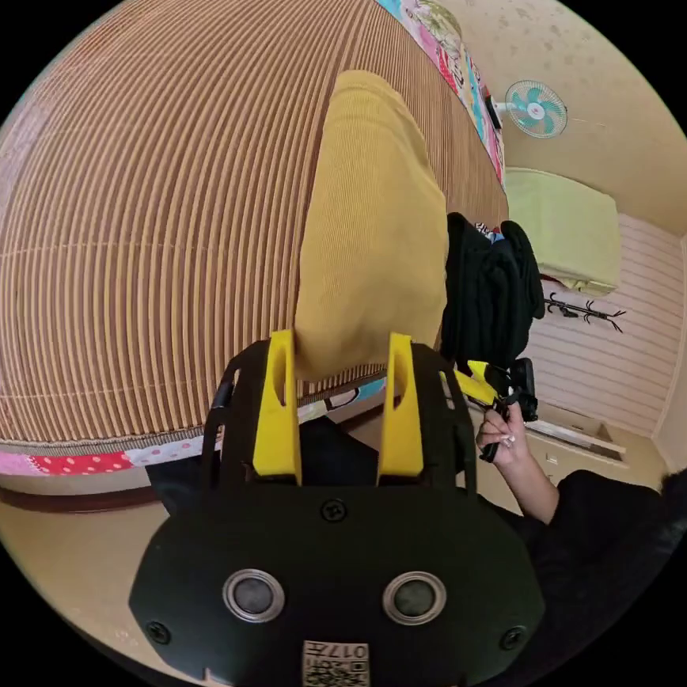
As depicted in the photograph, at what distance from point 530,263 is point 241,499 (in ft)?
2.68

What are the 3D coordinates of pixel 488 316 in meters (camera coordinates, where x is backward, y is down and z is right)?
(-0.479, -0.063, 0.357)

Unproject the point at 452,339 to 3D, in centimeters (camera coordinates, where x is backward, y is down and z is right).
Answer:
(-51.8, -1.0, 27.1)

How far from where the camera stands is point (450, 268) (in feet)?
1.42

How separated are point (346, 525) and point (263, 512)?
0.02 metres

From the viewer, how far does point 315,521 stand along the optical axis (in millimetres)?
45

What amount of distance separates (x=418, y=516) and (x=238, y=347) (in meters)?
0.18

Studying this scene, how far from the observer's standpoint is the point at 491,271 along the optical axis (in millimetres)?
427

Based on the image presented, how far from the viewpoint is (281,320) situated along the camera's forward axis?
0.20 metres

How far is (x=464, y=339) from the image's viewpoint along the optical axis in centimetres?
50.5

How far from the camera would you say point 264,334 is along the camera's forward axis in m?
0.20

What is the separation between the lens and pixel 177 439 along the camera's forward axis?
0.16m

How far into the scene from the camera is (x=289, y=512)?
46 mm

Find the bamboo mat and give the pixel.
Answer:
(142, 210)

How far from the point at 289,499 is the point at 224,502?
0.060ft
